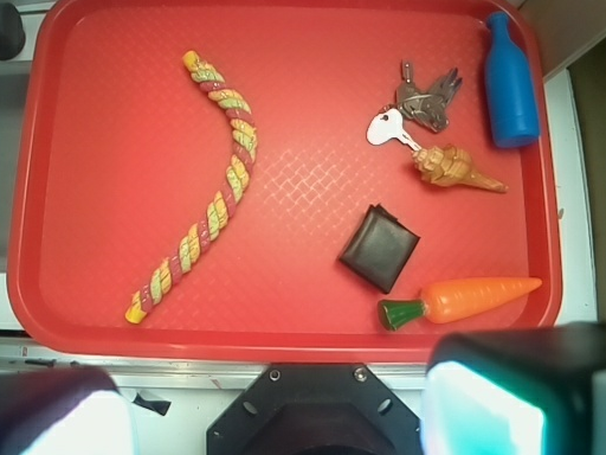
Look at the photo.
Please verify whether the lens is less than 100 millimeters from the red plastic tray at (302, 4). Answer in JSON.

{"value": false}

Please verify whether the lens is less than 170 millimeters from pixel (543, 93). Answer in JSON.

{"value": false}

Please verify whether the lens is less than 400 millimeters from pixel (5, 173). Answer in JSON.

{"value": true}

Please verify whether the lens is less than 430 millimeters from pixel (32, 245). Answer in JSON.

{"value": true}

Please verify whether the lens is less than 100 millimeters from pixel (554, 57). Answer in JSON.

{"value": false}

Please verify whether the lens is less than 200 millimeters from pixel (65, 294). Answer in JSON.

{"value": false}

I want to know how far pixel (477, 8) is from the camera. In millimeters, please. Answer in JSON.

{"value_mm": 322}

